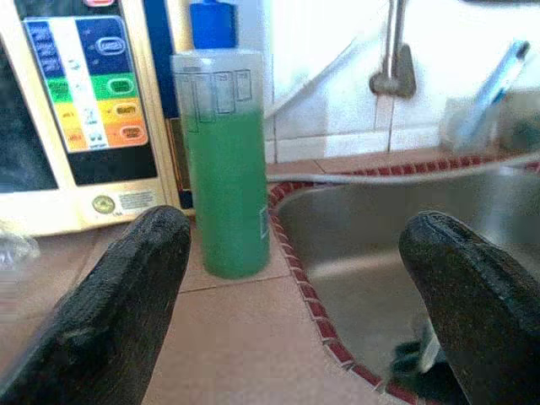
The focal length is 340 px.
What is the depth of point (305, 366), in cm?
20.3
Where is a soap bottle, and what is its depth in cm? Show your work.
Position in the image: (226, 193)
Endpoints: (183, 140), (264, 138)
Size in pixels = √((264 - 183)² + (140 - 138)²) = 81 px
Physical size ≈ 5.5 cm
Distance from the camera = focal length × physical size / size in pixels = 340 × 5.5 / 81 = 23.1 cm
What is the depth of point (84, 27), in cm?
24.0
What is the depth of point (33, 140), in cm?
26.5
